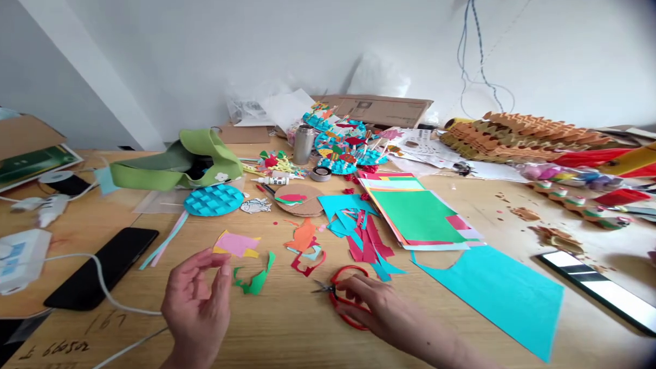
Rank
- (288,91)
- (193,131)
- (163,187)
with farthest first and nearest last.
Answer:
(288,91) > (163,187) > (193,131)

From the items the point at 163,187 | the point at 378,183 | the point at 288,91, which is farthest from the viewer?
the point at 288,91

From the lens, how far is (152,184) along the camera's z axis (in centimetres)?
28.3

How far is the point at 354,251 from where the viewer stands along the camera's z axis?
15.57 inches

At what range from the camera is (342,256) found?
0.38 meters

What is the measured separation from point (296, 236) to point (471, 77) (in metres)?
1.20

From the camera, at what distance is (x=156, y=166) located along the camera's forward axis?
1.052 feet

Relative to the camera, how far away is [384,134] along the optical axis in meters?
0.65

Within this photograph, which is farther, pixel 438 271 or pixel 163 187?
pixel 438 271

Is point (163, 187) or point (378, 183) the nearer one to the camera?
point (163, 187)

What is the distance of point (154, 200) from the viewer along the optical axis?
1.236 ft

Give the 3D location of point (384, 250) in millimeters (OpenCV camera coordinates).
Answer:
(119, 195, 417)

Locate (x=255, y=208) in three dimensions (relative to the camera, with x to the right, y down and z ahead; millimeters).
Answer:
(-195, 84, 422)

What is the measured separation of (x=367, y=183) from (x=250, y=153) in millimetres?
472

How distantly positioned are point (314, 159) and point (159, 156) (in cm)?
48.5

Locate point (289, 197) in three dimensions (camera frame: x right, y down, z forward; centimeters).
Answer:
(-10.9, 4.6, 45.9)

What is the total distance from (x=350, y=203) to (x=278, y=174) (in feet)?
0.83

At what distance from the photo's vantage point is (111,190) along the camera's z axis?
1.125 feet

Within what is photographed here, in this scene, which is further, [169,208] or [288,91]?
[288,91]

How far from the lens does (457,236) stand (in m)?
0.49

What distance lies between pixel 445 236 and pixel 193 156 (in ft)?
2.32

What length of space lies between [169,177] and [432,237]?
0.63 meters

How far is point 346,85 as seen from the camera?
0.93 m
